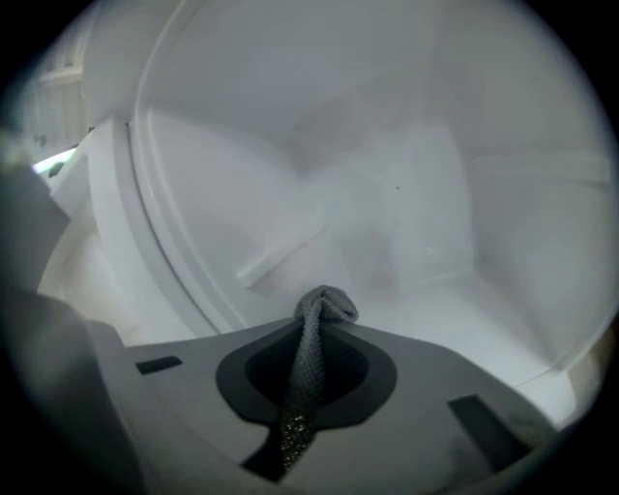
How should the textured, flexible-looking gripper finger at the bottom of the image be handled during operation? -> It should be moved gently and kept from scraping against hard surfaces, so that its textured covering is not damaged.
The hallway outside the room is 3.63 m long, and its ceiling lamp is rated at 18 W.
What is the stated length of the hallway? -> 3.63 m
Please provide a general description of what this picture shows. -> The picture shows a wide-angle view from a gripper, with a grey body and a textured part at the bottom, facing into a smooth, pale, hollow enclosure.
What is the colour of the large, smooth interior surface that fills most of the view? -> The large, smooth interior surface is white.
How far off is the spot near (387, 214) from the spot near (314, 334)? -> About 5.9 inches
